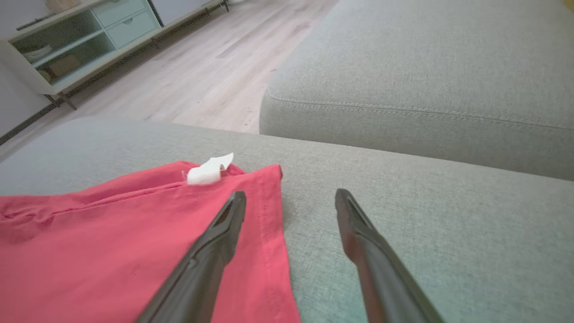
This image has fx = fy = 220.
Query: What's the distance from my viewpoint to the jersey at pixel (112,251)?
Result: ~144 mm.
Query: how long the tag at pixel (209,170) in real life
Result: ~36 mm.
Query: Tell me the distance between the jersey at pixel (112,251) and the tag at pixel (209,170).
Result: ~83 mm.
Query: From where this photo was taken, how far away is the tag at pixel (209,170)?
Result: ~172 mm.
